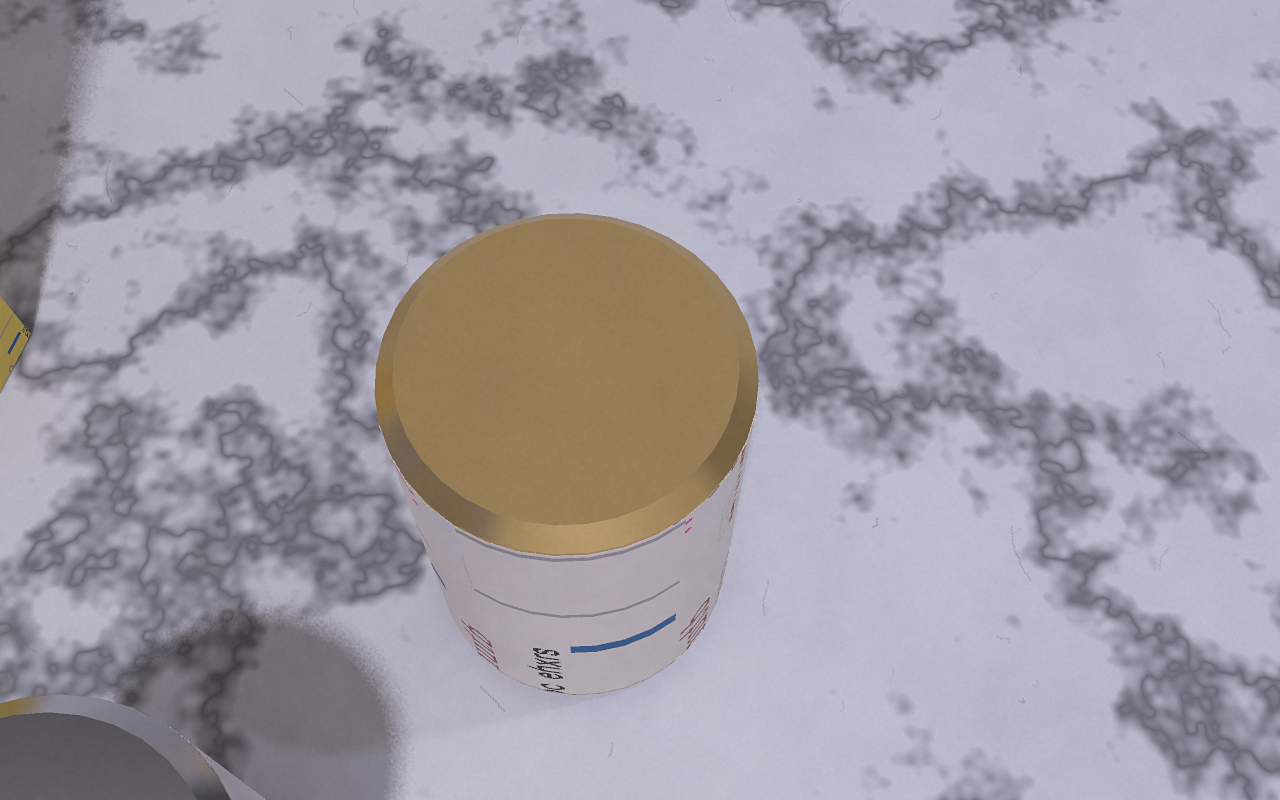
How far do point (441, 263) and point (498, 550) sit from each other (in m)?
0.06

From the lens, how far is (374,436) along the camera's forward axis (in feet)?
1.22

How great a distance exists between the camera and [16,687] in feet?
1.11

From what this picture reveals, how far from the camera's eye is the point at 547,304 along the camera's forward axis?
0.26 m

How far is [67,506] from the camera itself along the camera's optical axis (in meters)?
0.36

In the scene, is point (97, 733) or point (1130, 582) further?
point (1130, 582)

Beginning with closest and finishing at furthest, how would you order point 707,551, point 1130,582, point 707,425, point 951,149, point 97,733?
point 97,733, point 707,425, point 707,551, point 1130,582, point 951,149

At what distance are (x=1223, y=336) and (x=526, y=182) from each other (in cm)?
20.8

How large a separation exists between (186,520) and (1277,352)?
307 mm

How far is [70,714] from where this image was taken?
227 millimetres

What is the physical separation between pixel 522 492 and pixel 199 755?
0.231 feet

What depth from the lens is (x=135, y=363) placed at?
38.1cm

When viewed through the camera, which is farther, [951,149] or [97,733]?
[951,149]

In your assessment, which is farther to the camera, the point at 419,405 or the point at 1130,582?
the point at 1130,582

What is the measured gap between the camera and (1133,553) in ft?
1.18

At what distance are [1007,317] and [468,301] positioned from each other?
0.618 ft

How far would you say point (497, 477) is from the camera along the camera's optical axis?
0.810 feet

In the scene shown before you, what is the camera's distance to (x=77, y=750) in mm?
224

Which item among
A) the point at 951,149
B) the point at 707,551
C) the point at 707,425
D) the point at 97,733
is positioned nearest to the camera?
the point at 97,733

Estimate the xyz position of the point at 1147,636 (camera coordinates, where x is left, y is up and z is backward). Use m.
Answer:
(-0.131, -0.061, -0.348)

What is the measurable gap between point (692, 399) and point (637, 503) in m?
0.02

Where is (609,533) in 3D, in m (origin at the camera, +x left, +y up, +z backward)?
(0.006, -0.024, -0.244)

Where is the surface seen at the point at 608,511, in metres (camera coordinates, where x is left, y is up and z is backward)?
(0.006, -0.020, -0.244)
